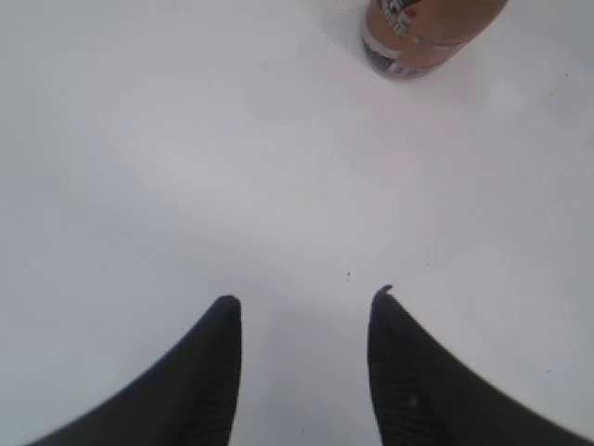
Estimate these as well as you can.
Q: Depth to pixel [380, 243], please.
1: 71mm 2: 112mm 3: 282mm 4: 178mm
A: 3
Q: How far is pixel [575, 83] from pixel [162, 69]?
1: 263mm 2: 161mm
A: 1
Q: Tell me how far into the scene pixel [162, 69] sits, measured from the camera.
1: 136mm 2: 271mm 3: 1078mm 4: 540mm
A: 2
